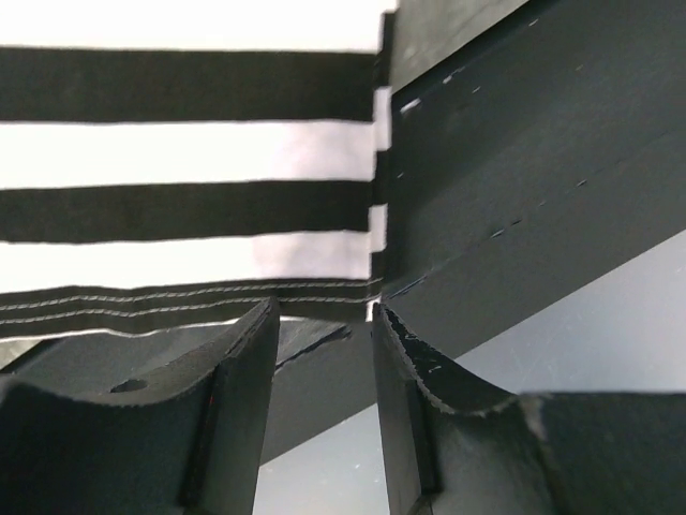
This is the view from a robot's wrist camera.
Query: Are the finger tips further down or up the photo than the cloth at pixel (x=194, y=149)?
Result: Down
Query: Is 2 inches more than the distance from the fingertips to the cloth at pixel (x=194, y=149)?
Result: No
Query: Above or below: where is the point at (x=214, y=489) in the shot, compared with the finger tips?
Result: Below
